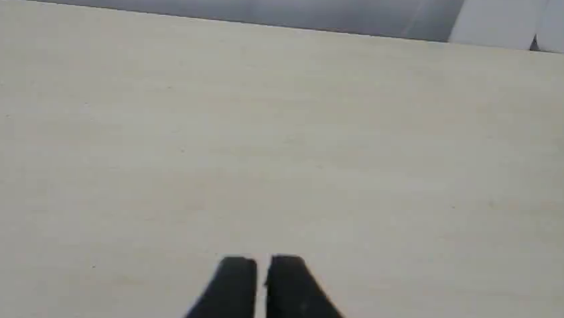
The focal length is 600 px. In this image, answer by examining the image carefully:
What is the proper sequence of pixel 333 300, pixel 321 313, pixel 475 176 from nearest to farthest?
1. pixel 321 313
2. pixel 333 300
3. pixel 475 176

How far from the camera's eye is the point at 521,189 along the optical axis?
493 mm

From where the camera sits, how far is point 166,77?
1.826 feet

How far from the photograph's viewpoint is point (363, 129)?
0.534 m

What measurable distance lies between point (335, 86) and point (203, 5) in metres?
0.221

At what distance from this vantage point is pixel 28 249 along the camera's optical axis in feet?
1.146

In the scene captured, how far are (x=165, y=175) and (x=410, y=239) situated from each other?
0.179m

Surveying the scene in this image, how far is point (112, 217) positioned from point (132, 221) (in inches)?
0.54

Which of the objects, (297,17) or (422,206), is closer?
(422,206)

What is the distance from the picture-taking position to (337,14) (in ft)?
2.441

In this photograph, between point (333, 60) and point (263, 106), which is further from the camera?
point (333, 60)

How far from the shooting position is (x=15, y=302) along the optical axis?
1.035ft

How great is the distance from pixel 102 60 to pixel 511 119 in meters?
0.399

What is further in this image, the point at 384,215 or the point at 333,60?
the point at 333,60

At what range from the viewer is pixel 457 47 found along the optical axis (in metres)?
0.740

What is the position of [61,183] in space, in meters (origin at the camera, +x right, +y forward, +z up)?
(-0.151, 0.405, -0.017)

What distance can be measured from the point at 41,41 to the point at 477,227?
0.433 meters

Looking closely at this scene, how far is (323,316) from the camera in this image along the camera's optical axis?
0.297ft

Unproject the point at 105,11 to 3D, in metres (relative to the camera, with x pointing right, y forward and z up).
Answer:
(-0.198, 0.667, 0.165)

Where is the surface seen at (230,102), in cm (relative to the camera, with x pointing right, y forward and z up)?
(-4.7, 53.6, 5.0)

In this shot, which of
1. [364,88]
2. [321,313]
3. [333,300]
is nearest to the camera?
[321,313]

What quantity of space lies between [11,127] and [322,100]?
27.3 cm

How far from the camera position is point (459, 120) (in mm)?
577
